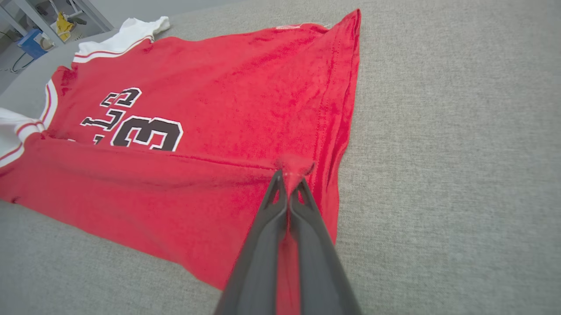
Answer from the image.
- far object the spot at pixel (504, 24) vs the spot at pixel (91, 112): the spot at pixel (91, 112)
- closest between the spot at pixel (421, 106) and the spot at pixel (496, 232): the spot at pixel (496, 232)
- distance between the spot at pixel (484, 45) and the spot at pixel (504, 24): 0.038 m
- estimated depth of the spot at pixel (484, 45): 0.174 m
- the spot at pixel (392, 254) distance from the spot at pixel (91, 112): 0.348 m
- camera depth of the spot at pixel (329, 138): 0.159 m
